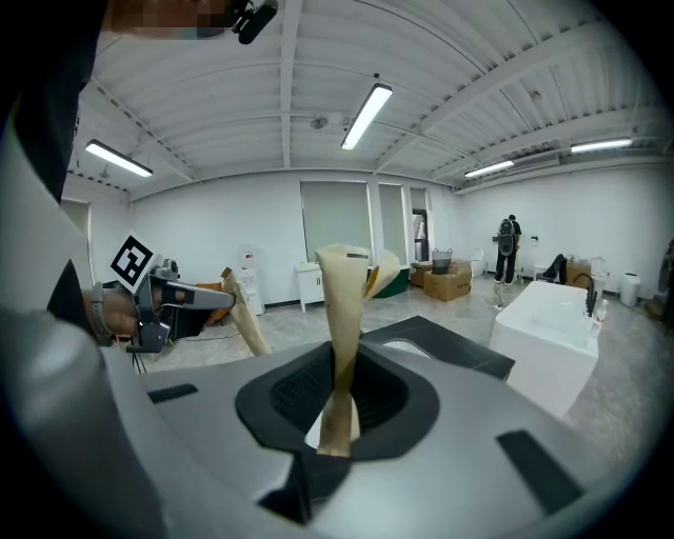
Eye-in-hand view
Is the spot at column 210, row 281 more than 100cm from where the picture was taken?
Yep.
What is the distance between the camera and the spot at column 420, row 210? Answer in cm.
Approx. 392.7cm.
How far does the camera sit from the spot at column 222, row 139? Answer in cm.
Approx. 161.8cm.
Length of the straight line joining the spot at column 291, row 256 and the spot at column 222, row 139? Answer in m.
Approx. 2.307m.
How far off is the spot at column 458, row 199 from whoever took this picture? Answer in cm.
Approx. 410.2cm.
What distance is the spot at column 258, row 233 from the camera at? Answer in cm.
Approx. 279.4cm.
